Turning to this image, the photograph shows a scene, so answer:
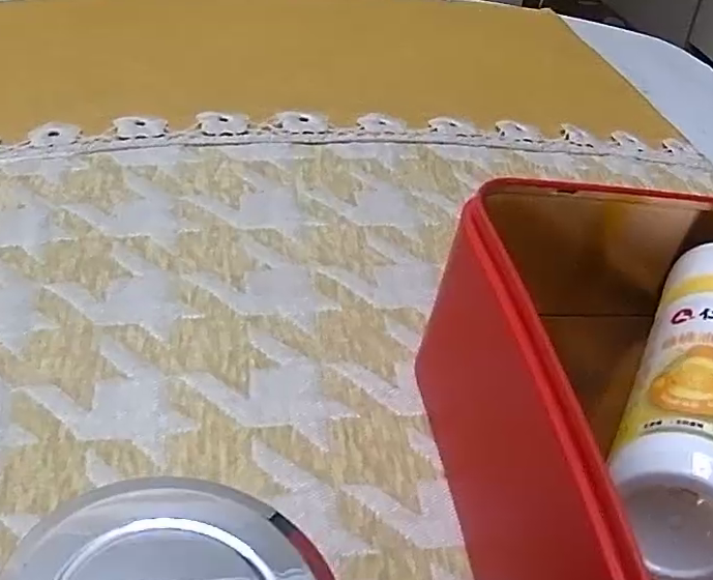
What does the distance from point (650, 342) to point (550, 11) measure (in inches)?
14.43

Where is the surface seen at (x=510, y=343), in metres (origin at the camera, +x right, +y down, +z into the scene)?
(0.035, 0.011, 0.172)

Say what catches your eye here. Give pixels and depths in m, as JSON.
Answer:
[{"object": "white bottle", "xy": [699, 405], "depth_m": 0.176}]

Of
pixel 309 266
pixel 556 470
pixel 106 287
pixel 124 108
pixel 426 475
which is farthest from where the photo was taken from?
pixel 124 108

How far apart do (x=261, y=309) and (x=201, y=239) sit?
3.9 cm

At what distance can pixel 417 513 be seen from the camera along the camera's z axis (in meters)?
0.199

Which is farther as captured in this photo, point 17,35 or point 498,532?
point 17,35

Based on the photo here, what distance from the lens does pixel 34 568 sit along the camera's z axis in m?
0.124

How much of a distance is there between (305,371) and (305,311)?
0.99 inches

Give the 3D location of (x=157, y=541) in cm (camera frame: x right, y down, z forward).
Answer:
(-3.6, 4.6, 13.4)

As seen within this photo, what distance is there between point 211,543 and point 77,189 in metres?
0.182

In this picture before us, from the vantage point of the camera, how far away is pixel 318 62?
1.251 ft

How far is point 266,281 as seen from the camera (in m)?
0.254

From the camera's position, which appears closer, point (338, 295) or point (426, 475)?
point (426, 475)

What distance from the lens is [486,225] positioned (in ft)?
0.625

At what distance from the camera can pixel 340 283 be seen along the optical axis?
0.260m

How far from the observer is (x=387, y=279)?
10.47 inches

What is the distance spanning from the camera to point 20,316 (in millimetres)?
225
